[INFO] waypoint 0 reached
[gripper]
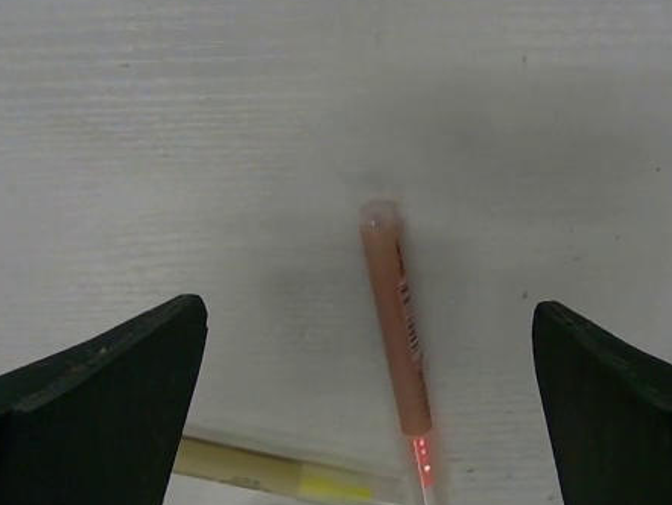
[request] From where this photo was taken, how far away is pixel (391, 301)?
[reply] 0.186 meters.
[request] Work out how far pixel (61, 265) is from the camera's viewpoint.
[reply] 0.186 meters.
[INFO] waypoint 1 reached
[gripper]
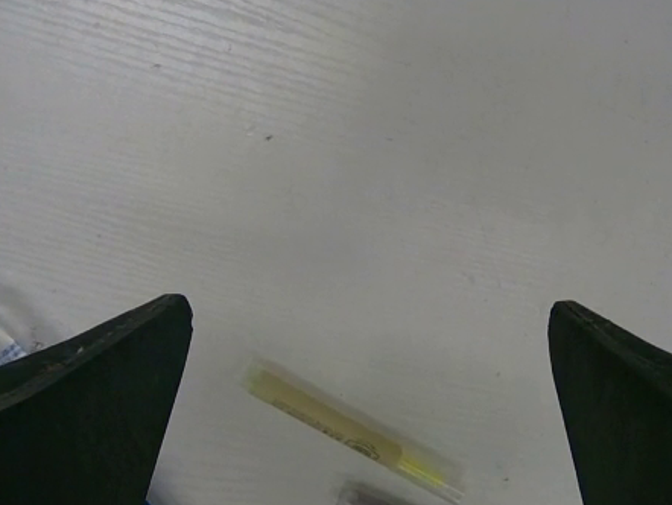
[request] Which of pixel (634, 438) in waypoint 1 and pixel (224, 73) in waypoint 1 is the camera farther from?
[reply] Pixel (224, 73) in waypoint 1.
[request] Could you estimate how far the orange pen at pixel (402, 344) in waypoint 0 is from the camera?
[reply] 0.192 meters.
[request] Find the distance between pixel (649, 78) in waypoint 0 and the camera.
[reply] 0.161 meters.
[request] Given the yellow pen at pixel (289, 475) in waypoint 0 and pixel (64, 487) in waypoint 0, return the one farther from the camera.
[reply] The yellow pen at pixel (289, 475) in waypoint 0.
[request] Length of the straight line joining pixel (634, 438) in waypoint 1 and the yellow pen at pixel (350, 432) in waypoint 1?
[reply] 0.193 meters.
